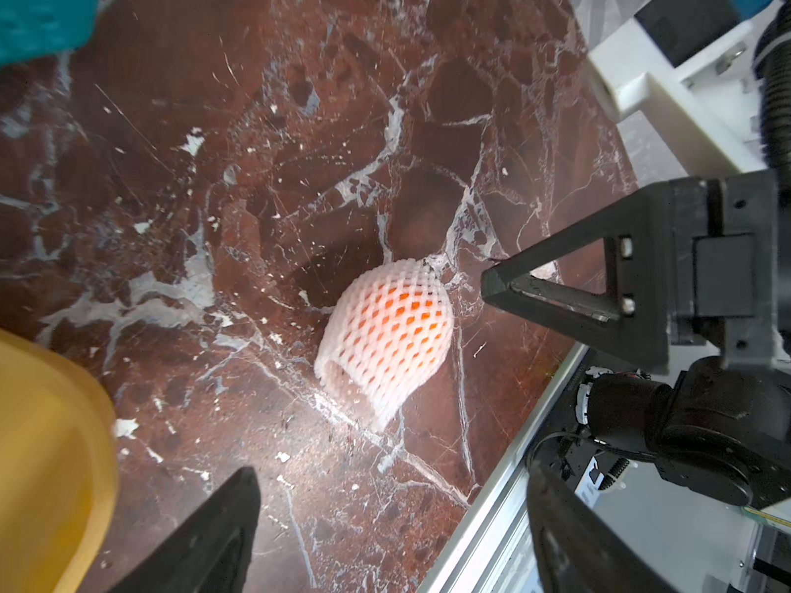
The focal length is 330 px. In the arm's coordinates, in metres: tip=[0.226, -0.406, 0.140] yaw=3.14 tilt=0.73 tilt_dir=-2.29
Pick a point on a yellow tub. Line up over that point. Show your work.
Yellow tub: pixel (15, 412)
Where the gripper would land: (287, 395)
Offset right in the image ~ -0.118 m
Offset up in the image ~ 0.007 m (as if seen from straight overhead; perspective puts the point's pixel below the landing spot)
Image right, in the arm's axes = (cos(yaw), sin(yaw)) = (cos(3.14), sin(3.14)) = (-1.000, 0.002)
Image up, in the arm's axes = (-sin(yaw), cos(yaw)) = (-0.002, -1.000)
Move = offset right * image right + offset up * image up = -0.118 * (-1.000, 0.002) + 0.007 * (-0.002, -1.000) = (0.118, -0.007) m
Target = tip + move = (0.226, -0.406) + (0.118, -0.007) = (0.344, -0.413) m
Distance to move = sqrt(0.118**2 + (-0.007)**2) = 0.118 m
Lined up already (within 0.02 m)? 0.118 >= 0.02, so no
